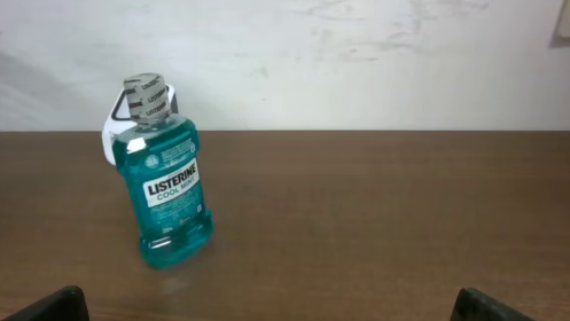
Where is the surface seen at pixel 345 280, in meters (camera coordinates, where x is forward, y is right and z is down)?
(0.330, 0.053, 0.106)

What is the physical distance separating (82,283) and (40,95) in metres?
0.46

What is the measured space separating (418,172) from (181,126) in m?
0.32

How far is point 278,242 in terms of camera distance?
0.38 m

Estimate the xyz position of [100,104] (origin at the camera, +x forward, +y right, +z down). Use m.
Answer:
(0.646, -0.329, -0.099)

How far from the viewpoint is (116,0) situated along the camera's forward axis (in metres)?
0.56

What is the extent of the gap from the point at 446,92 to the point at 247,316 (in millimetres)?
475

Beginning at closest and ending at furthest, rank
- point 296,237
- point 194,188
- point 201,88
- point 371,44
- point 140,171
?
point 140,171, point 194,188, point 296,237, point 371,44, point 201,88

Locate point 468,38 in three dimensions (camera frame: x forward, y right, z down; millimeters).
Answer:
(559, 267, -178)

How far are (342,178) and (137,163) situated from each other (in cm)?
27.2

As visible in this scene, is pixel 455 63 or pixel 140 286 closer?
pixel 140 286

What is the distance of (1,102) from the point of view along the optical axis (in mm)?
656

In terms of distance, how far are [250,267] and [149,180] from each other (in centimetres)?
12.3

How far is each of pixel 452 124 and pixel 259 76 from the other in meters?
0.32

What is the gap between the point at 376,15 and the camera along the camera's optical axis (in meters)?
0.55

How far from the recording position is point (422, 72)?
1.927 ft

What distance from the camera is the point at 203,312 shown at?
301 millimetres

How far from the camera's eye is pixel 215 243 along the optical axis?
14.91 inches

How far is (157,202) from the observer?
0.33 meters

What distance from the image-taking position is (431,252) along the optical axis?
35.8 cm

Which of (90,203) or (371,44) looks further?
(371,44)

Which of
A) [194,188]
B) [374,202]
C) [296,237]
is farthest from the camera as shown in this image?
[374,202]

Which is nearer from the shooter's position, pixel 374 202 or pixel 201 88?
pixel 374 202
